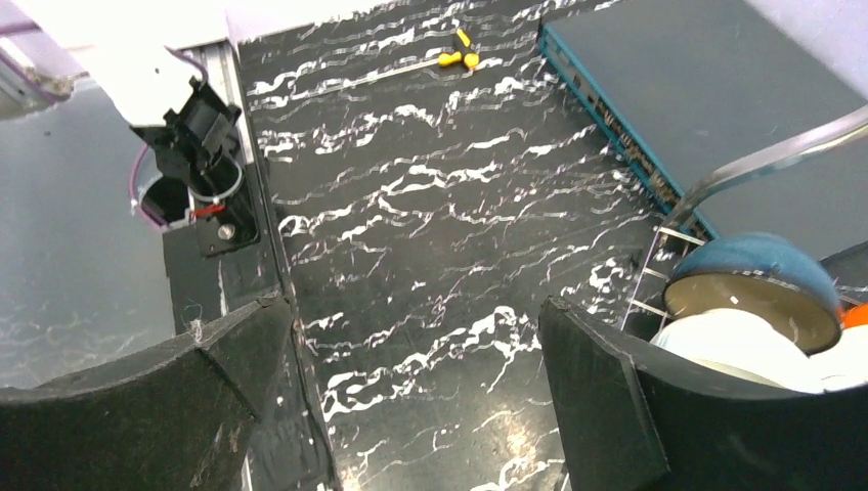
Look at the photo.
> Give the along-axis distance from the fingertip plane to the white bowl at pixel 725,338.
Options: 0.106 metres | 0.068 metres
0.068 metres
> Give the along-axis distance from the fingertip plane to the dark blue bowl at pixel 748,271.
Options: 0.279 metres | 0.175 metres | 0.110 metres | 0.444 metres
0.110 metres
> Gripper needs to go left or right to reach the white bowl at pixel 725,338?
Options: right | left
right
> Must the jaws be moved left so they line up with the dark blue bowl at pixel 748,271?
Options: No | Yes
No
